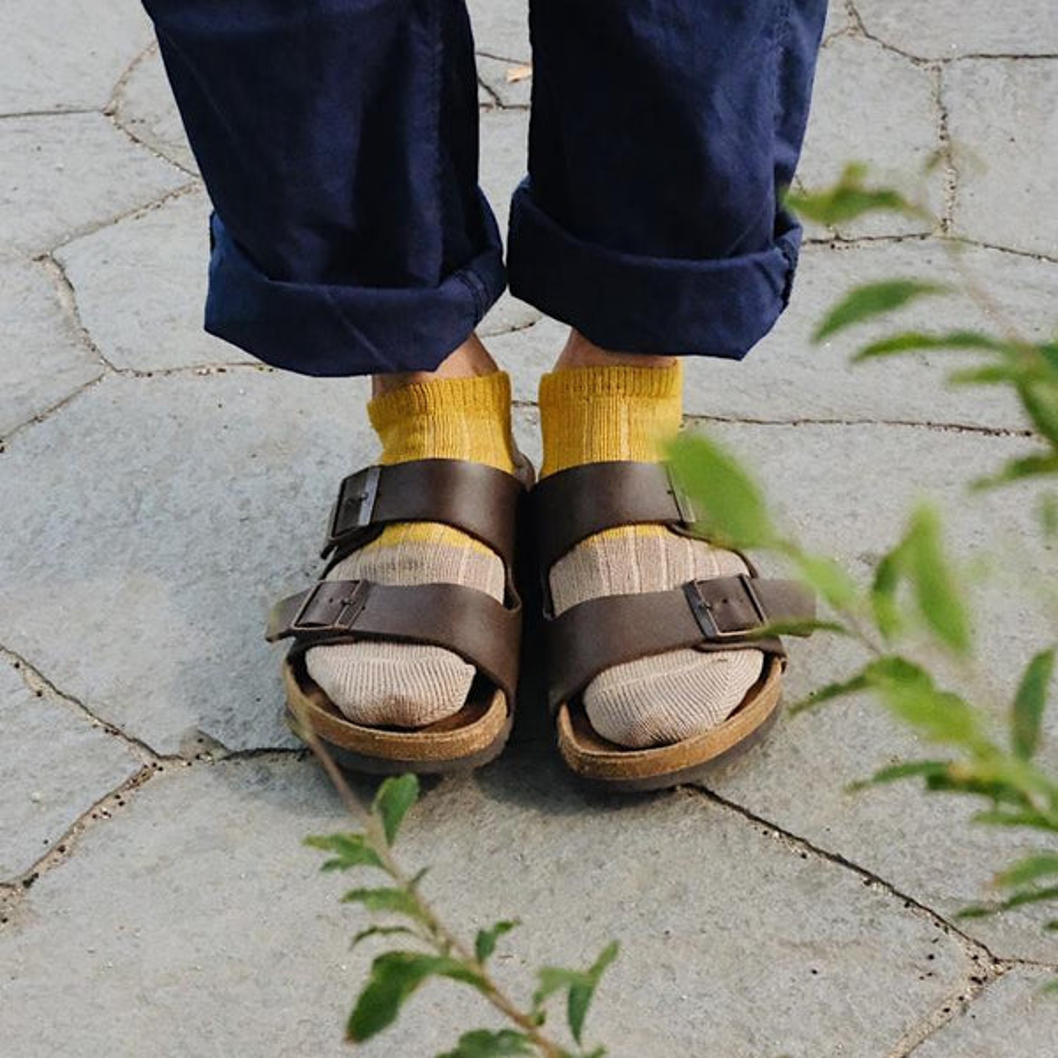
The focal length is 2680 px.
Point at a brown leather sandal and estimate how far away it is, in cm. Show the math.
Position in the image: (649, 625)
Edge pixels: (593, 466), (702, 773)
Size in pixels = √((702 − 593)² + (773 − 466)²) = 326 px
Actual size ≈ 15.3 cm
Depth = focal length × actual size / size in pixels = 2680 × 15.3 / 326 = 125.8 cm
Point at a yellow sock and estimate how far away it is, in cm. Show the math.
Position in the image: (639, 556)
Edge pixels: (596, 369), (678, 739)
Size in pixels = √((678 − 596)² + (739 − 369)²) = 379 px
Actual size ≈ 18.1 cm
Depth = focal length × actual size / size in pixels = 2680 × 18.1 / 379 = 128.0 cm
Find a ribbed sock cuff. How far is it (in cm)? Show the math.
Position in the image: (447, 420)
Edge pixels: (371, 422), (510, 420)
Size in pixels = √((510 − 371)² + (422 − 420)²) = 139 px
Actual size ≈ 6.9 cm
Depth = focal length × actual size / size in pixels = 2680 × 6.9 / 139 = 133.0 cm
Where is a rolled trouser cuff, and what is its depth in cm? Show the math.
Position in the image: (346, 316)
Edge pixels: (208, 309), (480, 320)
Size in pixels = √((480 − 208)² + (320 − 309)²) = 272 px
Actual size ≈ 12.9 cm
Depth = focal length × actual size / size in pixels = 2680 × 12.9 / 272 = 127.1 cm
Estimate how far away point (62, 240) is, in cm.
175.9
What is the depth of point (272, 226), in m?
1.251
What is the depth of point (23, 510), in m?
1.481
